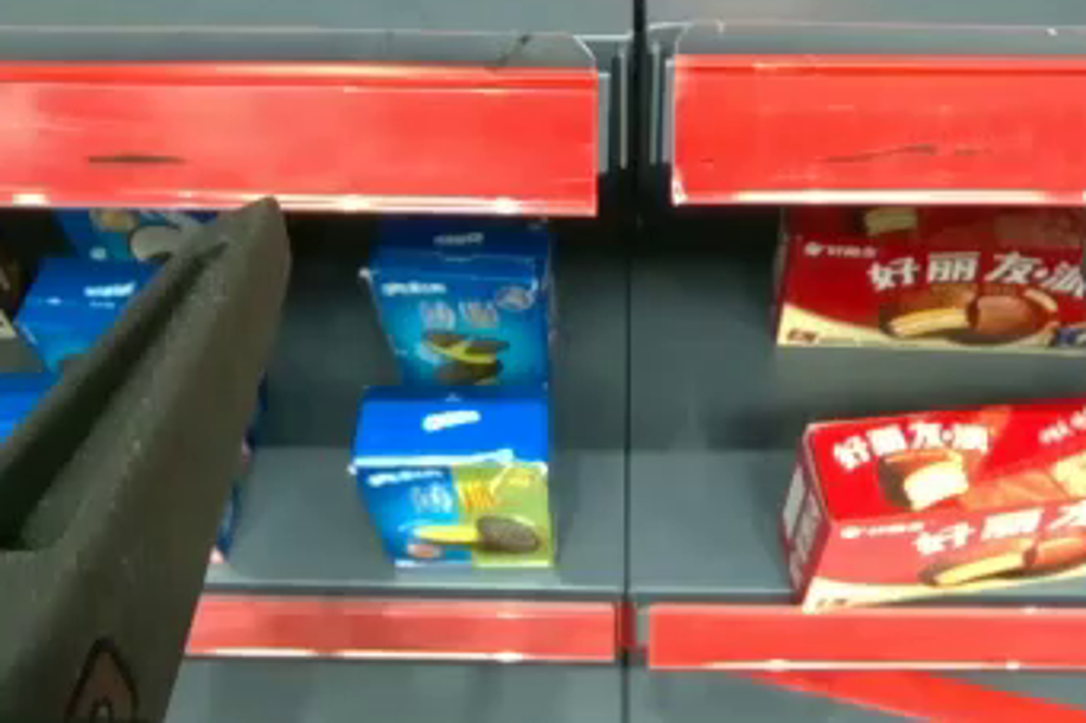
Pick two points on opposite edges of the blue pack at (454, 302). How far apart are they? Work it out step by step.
Real size ≈ 10.0 cm
Endpoints: (377, 302), (552, 302)
Apparent size = 552 - 377 = 175 px
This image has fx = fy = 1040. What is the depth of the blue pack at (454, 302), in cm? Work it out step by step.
Depth = focal length × real size / apparent size = 1040 × 10.0 / 175 = 59.4 cm
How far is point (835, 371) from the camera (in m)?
0.683
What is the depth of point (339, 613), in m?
0.589
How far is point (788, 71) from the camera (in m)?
0.267
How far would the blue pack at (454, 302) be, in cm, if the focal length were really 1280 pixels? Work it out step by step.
Depth = focal length × real size / apparent size = 1280 × 10.0 / 175 = 73.1 cm
